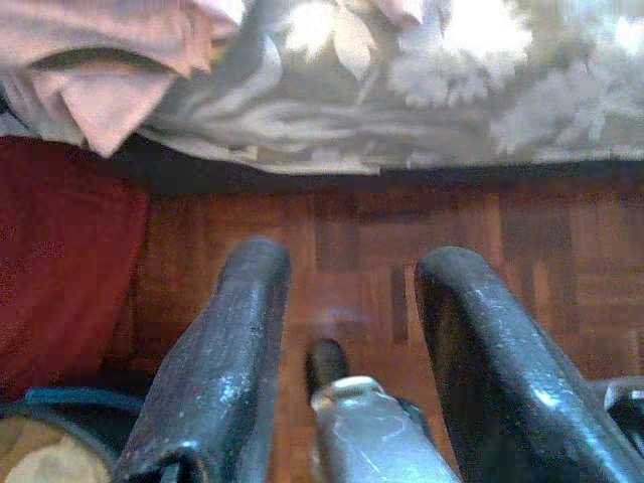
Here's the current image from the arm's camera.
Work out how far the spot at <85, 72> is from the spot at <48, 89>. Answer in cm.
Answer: 2.8 cm
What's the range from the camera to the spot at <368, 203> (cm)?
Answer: 69.5 cm
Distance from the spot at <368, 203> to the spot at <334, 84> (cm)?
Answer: 36.9 cm
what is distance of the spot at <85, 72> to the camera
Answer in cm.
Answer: 27.7 cm
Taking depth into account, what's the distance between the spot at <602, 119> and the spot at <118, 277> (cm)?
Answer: 67.6 cm
